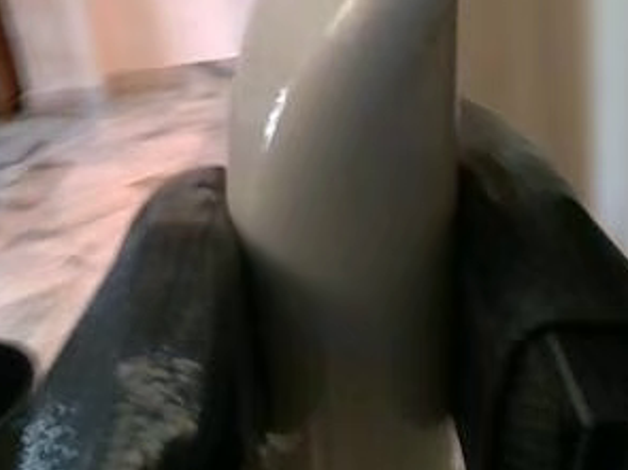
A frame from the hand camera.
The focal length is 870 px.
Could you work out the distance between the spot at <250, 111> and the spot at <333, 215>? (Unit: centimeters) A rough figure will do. 1
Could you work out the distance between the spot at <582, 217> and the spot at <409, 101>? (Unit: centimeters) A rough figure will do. 2
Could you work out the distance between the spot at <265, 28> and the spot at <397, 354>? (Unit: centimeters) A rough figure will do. 3
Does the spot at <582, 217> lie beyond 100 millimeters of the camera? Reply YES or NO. NO.
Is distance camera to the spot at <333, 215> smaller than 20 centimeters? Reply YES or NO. YES.
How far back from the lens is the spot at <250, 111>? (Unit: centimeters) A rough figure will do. 7
